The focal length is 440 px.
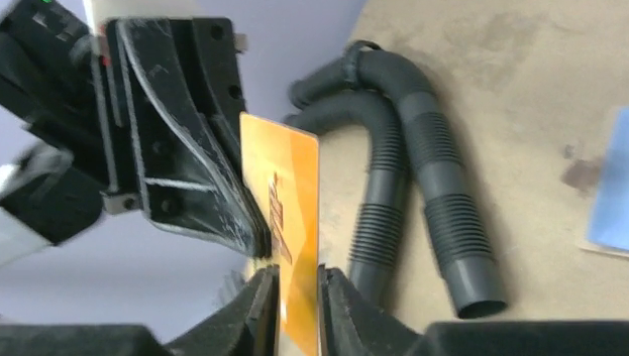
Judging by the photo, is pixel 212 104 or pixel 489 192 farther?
pixel 489 192

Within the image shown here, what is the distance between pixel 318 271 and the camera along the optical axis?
0.484 ft

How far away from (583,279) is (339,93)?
40.2 cm

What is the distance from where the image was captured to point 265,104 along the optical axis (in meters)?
0.766

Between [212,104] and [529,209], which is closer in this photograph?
[212,104]

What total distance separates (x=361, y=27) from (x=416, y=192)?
37.2 cm

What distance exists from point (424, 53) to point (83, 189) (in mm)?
416

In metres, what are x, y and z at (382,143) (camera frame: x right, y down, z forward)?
(0.073, -0.037, 0.476)

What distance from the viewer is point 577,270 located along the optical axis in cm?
29.8

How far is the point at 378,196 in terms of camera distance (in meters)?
0.455

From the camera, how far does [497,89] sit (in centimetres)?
41.5

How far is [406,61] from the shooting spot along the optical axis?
0.510 meters

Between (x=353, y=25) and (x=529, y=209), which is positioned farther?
(x=353, y=25)

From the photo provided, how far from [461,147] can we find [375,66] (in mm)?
163

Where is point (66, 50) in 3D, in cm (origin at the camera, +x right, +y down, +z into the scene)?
(-14.5, -7.4, 25.1)

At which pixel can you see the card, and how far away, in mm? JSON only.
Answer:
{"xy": [286, 181], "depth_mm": 153}

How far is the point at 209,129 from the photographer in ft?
0.637

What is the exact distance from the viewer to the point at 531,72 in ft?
1.272
